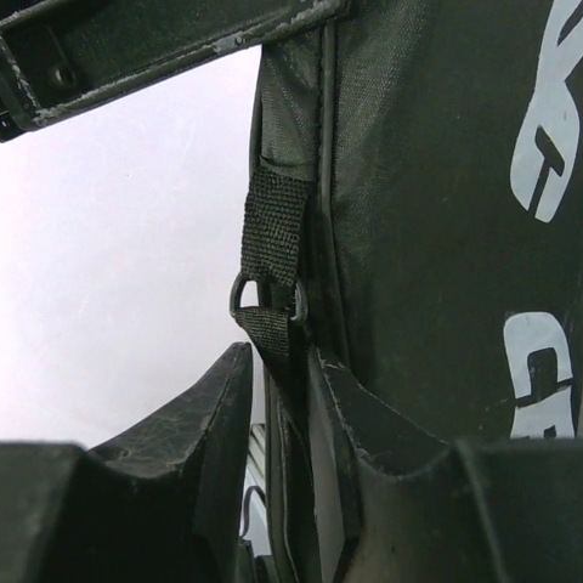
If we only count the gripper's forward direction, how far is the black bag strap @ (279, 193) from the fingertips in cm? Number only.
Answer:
2.3
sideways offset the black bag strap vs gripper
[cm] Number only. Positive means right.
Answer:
+0.1
